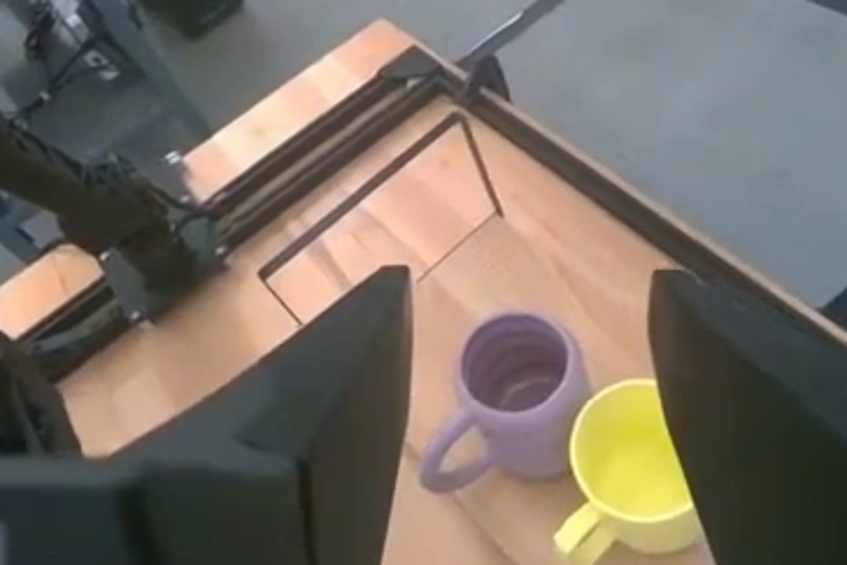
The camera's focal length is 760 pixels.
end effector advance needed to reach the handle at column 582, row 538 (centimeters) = 26.6
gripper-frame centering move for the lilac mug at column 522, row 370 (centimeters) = right 2.8, down 25.7
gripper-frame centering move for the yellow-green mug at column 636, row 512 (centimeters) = right 9.7, down 31.1
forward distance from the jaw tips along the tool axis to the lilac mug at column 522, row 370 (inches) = 14.2
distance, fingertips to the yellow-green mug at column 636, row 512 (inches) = 17.0
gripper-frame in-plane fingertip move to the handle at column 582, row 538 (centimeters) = right 6.1, down 31.6
